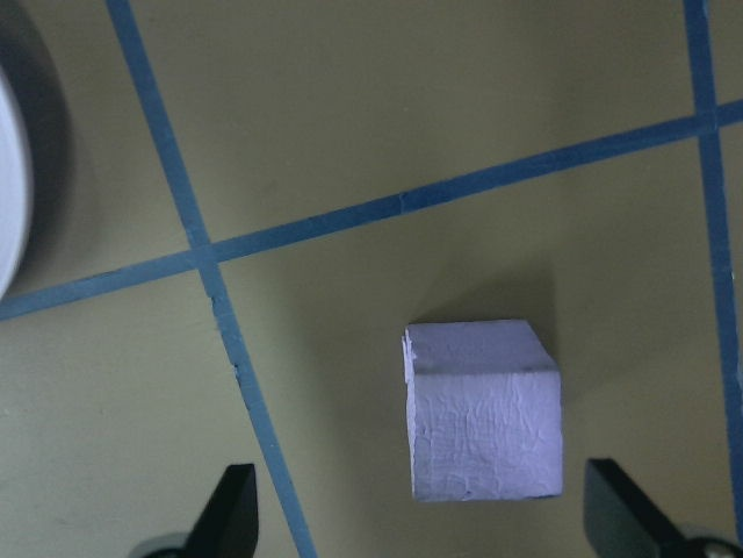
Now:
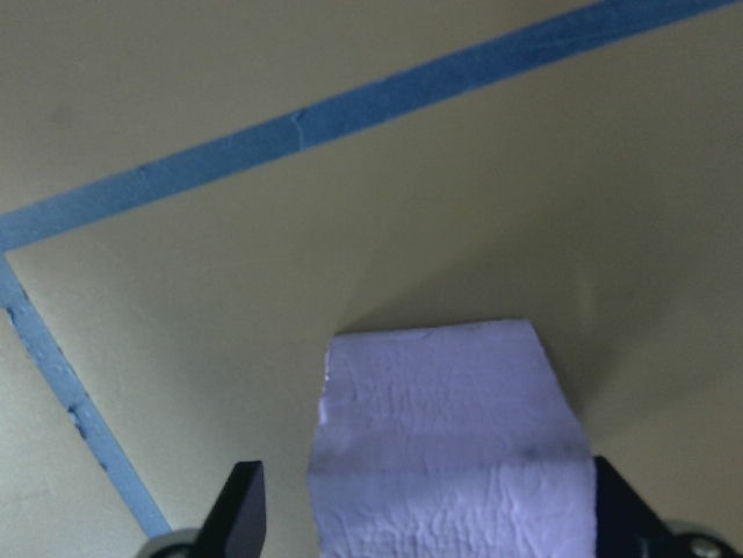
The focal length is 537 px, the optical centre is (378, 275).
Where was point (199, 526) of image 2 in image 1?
[302, 455]
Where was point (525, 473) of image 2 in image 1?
[525, 379]
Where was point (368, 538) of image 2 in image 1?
[441, 417]
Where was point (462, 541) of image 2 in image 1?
[491, 420]
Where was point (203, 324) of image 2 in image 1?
[330, 313]
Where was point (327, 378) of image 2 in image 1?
[411, 342]
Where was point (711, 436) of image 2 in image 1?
[637, 404]
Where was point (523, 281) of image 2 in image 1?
[522, 296]
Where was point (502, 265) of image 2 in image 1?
[510, 286]
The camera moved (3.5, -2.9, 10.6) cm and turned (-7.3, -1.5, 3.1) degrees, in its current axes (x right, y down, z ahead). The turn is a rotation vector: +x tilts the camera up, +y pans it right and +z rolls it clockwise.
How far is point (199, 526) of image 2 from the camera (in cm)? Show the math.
Match in image 1: (302, 455)
Lens distortion: small
Corrected for the turn = (302, 455) rotated by (7.3, 1.5, -3.1) degrees = (326, 385)
Shift in y = 385 - 526 = -141 px
Pixels from centre = 385 - 275 = 110 px
Depth = (focal length · move down - pixels from centre · move ahead) / shift = (537 · (-2.9) - 110 · 10.6) / (-141) = (-1557.3 - 1166) / (-141) = -2723.3 / (-141) = 19.3 cm
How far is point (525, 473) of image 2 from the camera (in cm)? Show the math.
Match in image 1: (525, 379)
Lens distortion: small
Corrected for the turn = (525, 379) rotated by (7.3, 1.5, -3.1) degrees = (541, 302)
Shift in y = 302 - 473 = -171 px
Pixels from centre = 302 - 275 = 27 px
Depth = (focal length · move down - pixels from centre · move ahead) / shift = (537 · (-2.9) - 27 · 10.6) / (-171) = (-1557.3 - 286.2) / (-171) = -1843.5 / (-171) = 10.8 cm
